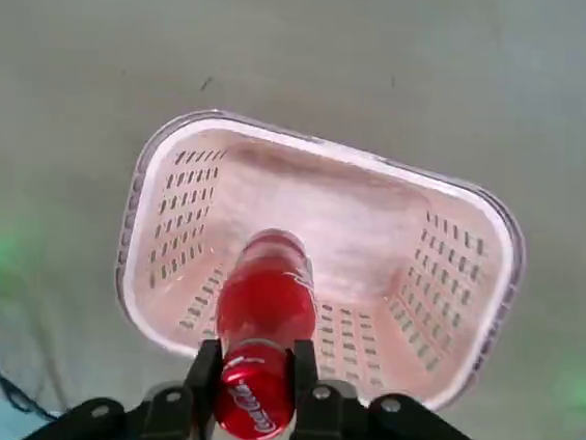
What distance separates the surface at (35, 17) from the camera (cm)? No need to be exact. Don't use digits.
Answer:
forty-four centimetres
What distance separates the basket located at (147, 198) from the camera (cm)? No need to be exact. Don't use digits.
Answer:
thirty-one centimetres
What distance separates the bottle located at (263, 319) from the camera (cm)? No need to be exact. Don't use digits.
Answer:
seventeen centimetres
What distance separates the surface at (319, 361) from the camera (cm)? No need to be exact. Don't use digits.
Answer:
thirty-nine centimetres
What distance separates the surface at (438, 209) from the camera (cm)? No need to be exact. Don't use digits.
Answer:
forty-one centimetres
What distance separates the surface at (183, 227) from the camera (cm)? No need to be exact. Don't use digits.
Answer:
forty-one centimetres
